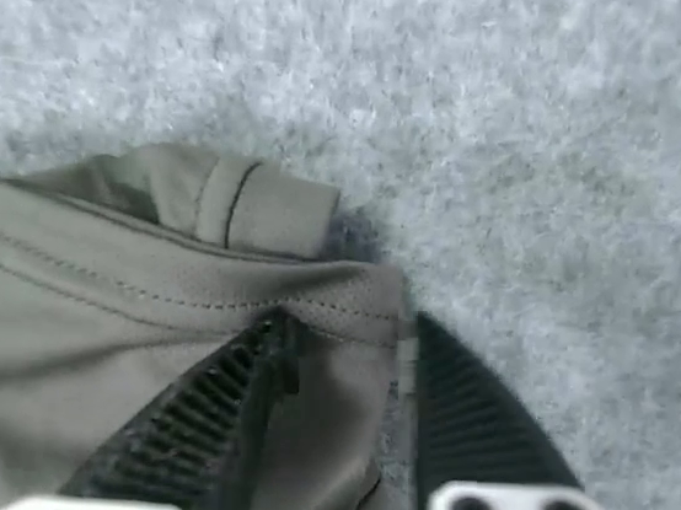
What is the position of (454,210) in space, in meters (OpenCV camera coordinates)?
(0.027, -0.011, 0.133)

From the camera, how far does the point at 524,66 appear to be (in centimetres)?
12.3

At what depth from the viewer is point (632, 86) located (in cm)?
12.3

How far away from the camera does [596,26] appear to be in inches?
4.73

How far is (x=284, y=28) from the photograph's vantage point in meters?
0.123

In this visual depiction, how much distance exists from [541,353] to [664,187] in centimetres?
4.8

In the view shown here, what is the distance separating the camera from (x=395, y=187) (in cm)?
13.2

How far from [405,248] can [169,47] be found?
71 mm

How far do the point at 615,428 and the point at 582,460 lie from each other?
1.2cm

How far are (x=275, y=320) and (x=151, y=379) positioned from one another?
36mm

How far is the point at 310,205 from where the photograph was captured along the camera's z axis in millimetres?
130

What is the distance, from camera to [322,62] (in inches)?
4.92

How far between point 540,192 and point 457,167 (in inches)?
0.79

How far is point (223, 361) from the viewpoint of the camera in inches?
4.42

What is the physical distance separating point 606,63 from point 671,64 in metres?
0.014

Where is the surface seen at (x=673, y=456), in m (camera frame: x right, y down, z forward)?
(0.086, 0.052, 0.146)

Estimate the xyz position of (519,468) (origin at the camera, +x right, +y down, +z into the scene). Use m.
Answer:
(0.027, 0.032, 0.085)

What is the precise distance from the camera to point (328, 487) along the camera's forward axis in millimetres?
139
